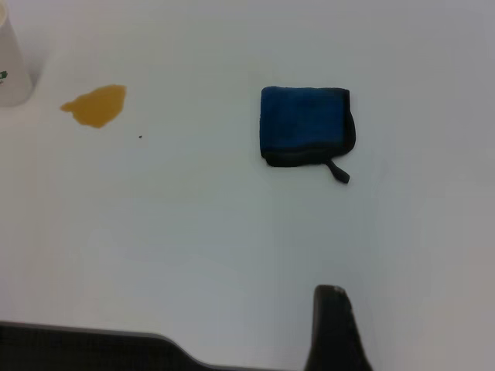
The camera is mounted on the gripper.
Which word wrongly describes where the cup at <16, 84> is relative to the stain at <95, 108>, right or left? right
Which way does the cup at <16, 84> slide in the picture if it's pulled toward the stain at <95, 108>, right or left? right
